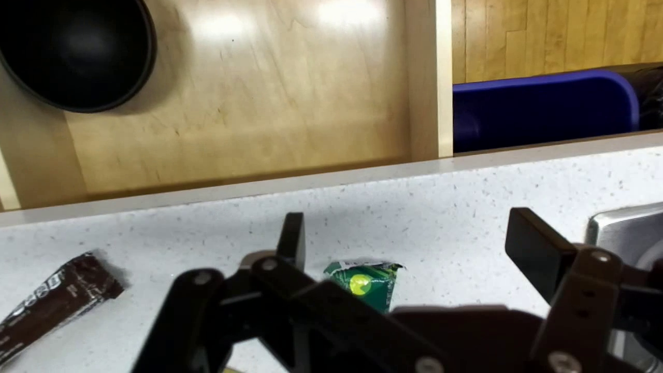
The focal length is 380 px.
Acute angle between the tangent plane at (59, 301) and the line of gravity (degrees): 77
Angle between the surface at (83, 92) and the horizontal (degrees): 64
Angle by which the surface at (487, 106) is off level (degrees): 26
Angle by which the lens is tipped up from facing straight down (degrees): 17
